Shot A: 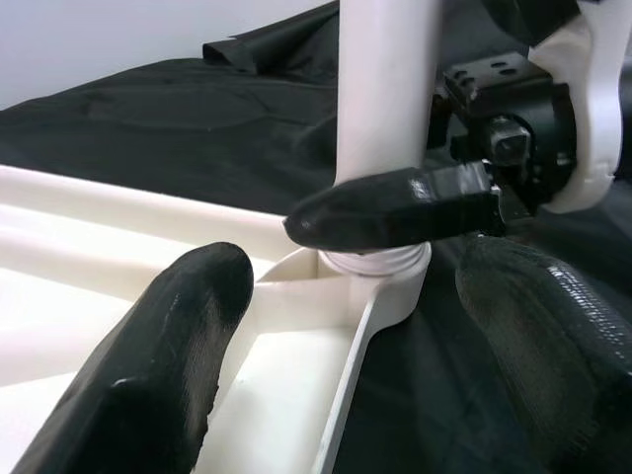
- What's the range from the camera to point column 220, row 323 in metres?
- Close to 0.08 metres.
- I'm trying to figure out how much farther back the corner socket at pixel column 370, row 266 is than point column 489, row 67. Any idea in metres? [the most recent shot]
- Around 0.03 metres deeper.
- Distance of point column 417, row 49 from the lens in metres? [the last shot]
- Looks like 0.14 metres.
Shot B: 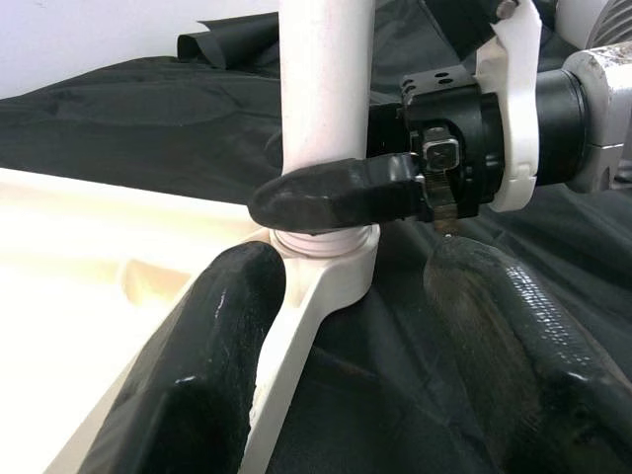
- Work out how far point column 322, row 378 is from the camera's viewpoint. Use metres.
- The camera is 0.20 metres from point column 322, row 378.
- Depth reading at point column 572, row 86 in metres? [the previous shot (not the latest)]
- Roughly 0.13 metres.
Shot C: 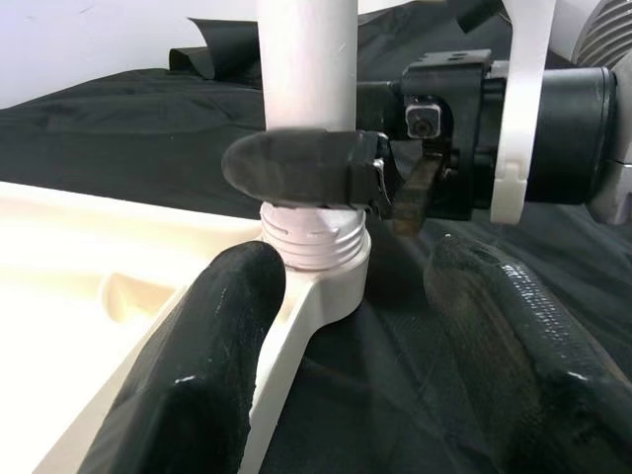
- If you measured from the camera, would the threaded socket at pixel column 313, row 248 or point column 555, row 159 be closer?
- Pretty sure it's point column 555, row 159.
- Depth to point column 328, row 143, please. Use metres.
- 0.14 metres from the camera.
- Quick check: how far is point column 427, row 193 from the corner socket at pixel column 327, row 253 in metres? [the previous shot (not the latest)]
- They're about 0.06 metres apart.
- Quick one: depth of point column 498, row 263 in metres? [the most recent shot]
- 0.07 metres, roughly.
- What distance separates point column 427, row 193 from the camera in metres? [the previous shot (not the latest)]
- Maybe 0.16 metres.
